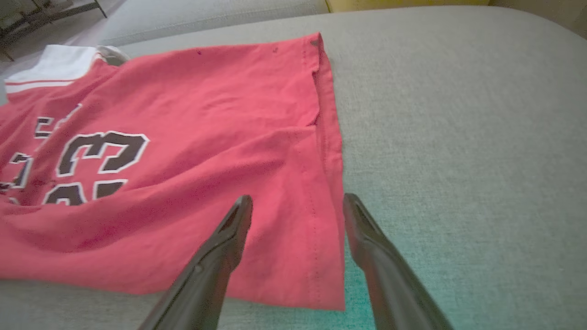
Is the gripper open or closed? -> The gripper is open.
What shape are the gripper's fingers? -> Long, narrow and tapered
If I drew a straight line from the garment at (298,248) to the spot at pixel (404,56), how long would it be in cm? -> 22.3 cm
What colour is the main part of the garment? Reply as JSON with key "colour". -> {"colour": "pinkish red"}
Please tell me the depth of the spot at pixel (195,147) as seen from the camera. I need it in cm. -> 15.8 cm
